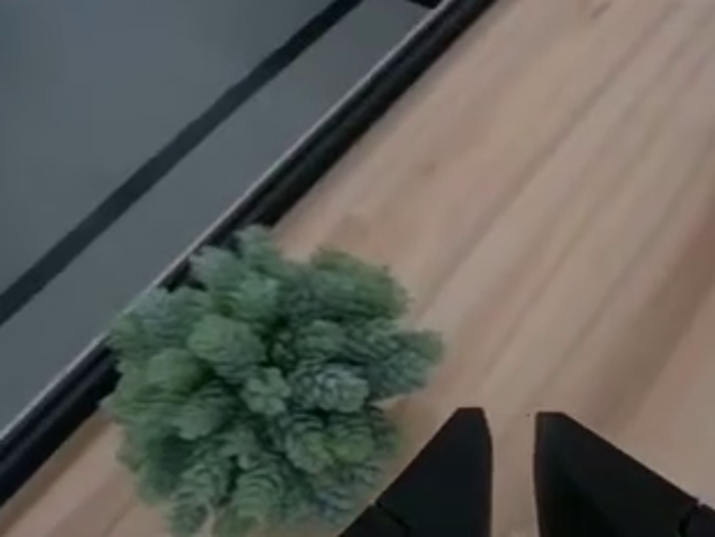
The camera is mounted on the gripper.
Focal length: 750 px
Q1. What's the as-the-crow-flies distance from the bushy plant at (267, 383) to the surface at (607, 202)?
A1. 292 mm

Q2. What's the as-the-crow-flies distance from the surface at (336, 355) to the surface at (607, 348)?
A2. 187 mm

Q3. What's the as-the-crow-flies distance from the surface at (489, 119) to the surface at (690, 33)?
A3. 189 mm

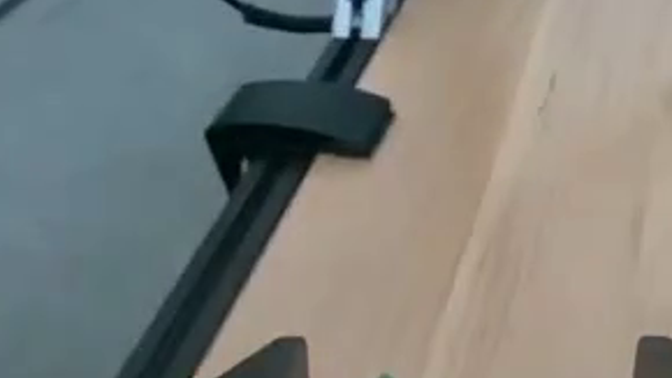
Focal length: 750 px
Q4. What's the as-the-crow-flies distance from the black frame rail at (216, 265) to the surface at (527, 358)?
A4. 95 mm

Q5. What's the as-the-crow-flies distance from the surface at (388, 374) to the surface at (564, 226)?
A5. 66 mm

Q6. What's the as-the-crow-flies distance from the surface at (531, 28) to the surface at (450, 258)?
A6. 119 mm

